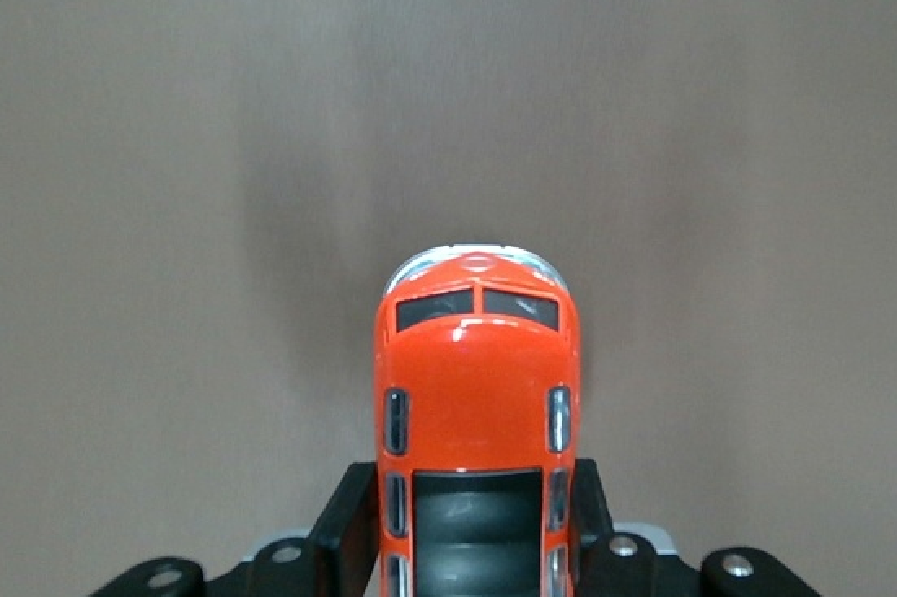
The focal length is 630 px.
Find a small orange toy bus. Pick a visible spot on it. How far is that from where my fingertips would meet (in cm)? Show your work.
Where the fingertips would meet: at (473, 494), depth: about 16.4 cm
Small orange toy bus: at (477, 331), depth: about 12.8 cm
Forward = object depth - fingertip depth = 12.8 - 16.4 = -3.6 cm
Right of the fingertips: about 0.3 cm
Down from the fingertips: about -4.7 cm
Total distance = sqrt(forward^2 + right^2 + down^2) = sqrt((-3.6)^2 + 0.3^2 + (-4.7)^2) = 5.9 cm
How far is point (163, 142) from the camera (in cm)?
16.9
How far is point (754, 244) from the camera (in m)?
0.188
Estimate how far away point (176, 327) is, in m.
0.173
